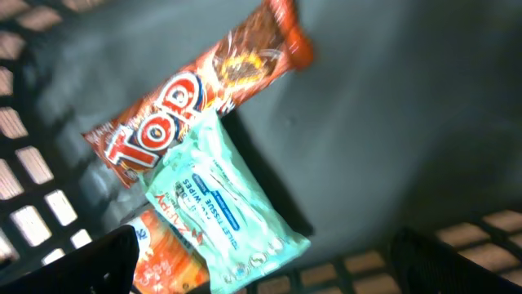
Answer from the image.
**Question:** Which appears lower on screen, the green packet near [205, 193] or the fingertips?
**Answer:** the fingertips

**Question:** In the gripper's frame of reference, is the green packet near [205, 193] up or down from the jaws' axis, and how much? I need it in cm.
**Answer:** down by 3.5

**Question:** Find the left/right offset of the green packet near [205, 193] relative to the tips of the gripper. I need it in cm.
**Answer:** left by 3.8

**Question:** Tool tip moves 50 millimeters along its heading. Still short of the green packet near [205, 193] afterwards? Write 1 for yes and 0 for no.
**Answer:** 1

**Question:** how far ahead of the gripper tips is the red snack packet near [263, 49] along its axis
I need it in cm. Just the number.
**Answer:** 10.7

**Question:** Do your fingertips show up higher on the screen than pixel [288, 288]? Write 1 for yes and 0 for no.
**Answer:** 1

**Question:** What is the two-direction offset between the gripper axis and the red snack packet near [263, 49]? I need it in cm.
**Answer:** right by 0.1, then up by 5.4

